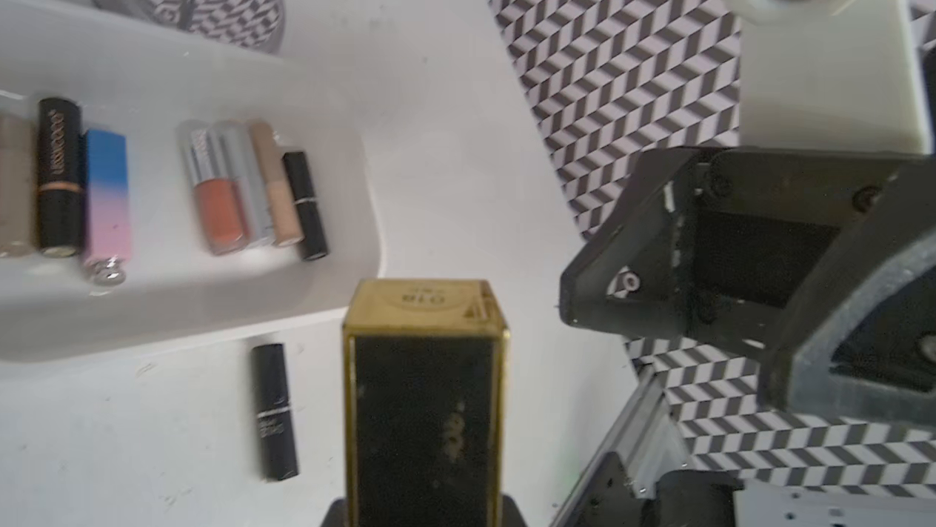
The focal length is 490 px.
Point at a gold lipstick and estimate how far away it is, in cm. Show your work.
Location: (425, 428)
Opposite edges: (346, 458), (501, 459)
Size in pixels = sqrt((501 - 346)**2 + (459 - 458)**2) = 155 px
True size ~ 2.4 cm
Depth = focal length * true size / size in pixels = 490 * 2.4 / 155 = 7.6 cm
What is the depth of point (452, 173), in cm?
55.9
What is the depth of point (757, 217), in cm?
16.8
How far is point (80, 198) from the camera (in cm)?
27.2
